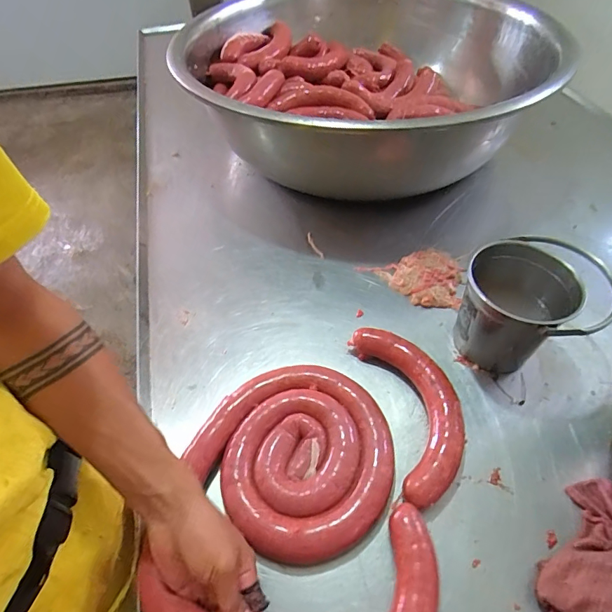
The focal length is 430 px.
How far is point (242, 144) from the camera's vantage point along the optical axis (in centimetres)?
80.5

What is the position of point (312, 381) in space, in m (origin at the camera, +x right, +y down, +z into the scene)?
(0.008, 0.098, 0.559)

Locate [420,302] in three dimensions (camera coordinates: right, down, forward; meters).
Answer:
(0.178, -0.006, 0.664)

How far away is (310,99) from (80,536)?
782 mm

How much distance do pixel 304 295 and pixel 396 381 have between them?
19.9 cm

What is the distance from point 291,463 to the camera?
1.624 feet

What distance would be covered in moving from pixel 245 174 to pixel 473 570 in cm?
77.5

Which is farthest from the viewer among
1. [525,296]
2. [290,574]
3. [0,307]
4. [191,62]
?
[191,62]

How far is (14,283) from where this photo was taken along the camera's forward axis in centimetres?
35.4

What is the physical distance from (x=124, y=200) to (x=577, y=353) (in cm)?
213.6

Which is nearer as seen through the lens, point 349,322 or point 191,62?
point 349,322

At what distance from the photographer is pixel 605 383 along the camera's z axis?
573 millimetres

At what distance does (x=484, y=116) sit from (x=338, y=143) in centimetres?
23.3

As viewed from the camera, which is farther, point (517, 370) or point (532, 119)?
point (532, 119)

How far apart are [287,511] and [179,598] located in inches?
4.94

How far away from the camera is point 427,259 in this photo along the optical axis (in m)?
0.705

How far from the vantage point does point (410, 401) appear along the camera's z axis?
0.568m

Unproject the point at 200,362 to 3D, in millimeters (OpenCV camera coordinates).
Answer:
(-151, 82, 619)

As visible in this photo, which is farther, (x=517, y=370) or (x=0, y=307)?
(x=517, y=370)

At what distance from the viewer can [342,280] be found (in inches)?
27.91

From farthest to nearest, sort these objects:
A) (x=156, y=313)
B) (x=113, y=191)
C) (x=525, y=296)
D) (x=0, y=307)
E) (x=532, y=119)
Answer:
(x=113, y=191)
(x=532, y=119)
(x=156, y=313)
(x=525, y=296)
(x=0, y=307)

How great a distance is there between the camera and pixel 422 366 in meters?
0.565

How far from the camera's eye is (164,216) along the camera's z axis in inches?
32.49
